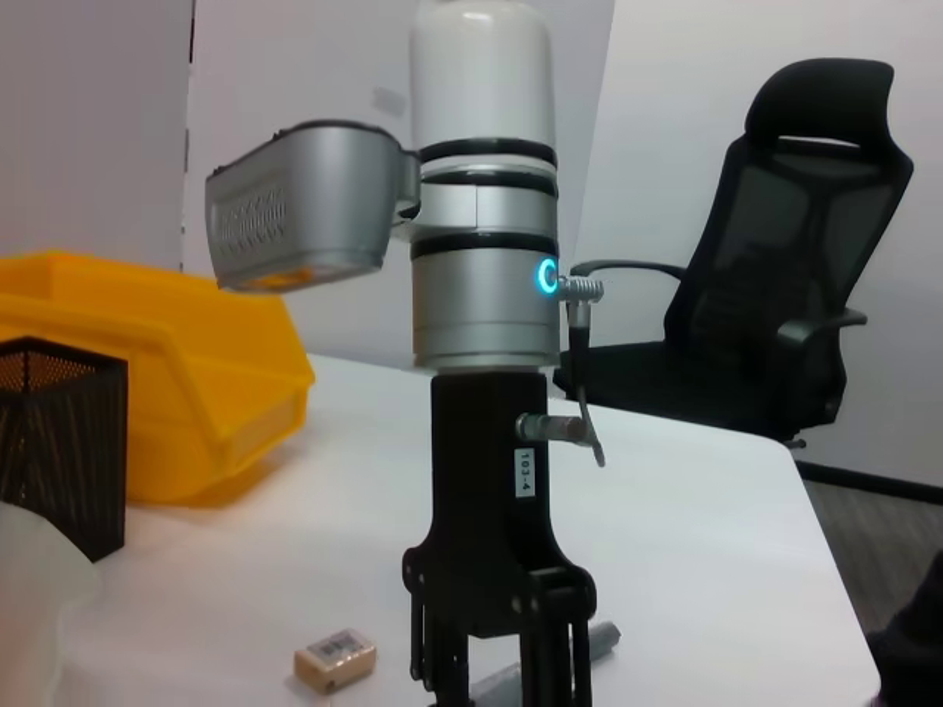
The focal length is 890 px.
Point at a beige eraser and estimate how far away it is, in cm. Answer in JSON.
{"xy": [342, 659], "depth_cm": 40.9}
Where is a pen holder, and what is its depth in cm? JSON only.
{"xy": [64, 394], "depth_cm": 43.6}
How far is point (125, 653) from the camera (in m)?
0.42
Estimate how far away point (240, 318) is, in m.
0.64
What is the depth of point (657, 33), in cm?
247.1
